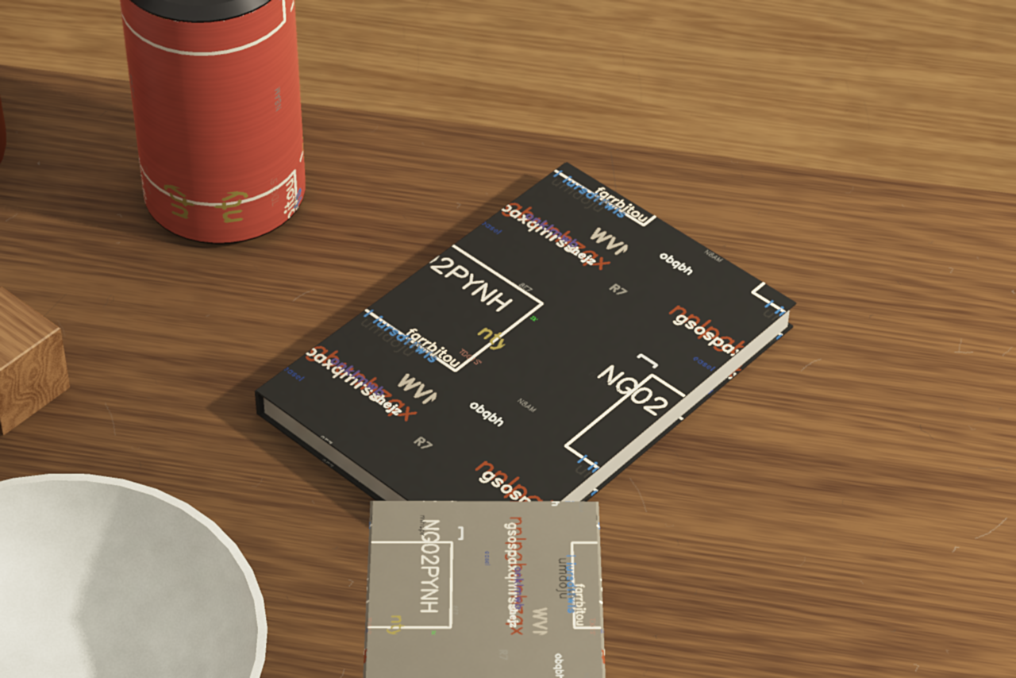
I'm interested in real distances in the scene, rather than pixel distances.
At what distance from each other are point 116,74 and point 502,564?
1.78m

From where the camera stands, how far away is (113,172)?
1.07m

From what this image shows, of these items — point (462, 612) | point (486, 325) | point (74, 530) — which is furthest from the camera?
point (486, 325)

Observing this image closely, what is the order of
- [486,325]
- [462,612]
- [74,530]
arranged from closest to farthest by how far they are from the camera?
[462,612], [74,530], [486,325]

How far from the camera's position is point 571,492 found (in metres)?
0.94

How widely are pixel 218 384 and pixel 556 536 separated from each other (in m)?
0.29

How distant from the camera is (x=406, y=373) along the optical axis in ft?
3.20

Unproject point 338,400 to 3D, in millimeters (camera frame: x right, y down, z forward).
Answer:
(-63, 23, 966)

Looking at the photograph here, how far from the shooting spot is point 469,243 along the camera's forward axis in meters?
1.03

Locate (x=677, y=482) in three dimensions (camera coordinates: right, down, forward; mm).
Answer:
(63, 53, 959)

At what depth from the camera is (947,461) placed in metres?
0.97

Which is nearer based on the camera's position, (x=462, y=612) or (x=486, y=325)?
(x=462, y=612)

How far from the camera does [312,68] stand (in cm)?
244.9

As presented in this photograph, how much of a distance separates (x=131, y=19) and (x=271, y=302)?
0.412 ft

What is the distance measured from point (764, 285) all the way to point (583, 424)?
10.3cm

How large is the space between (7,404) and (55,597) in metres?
0.09

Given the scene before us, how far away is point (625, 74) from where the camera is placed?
8.033 ft

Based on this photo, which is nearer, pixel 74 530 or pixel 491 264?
pixel 74 530

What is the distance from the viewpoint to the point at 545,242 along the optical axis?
102.7 centimetres

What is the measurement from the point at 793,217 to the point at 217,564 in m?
0.30

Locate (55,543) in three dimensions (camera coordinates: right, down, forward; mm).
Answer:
(-158, 72, 907)

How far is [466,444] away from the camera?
0.95 m
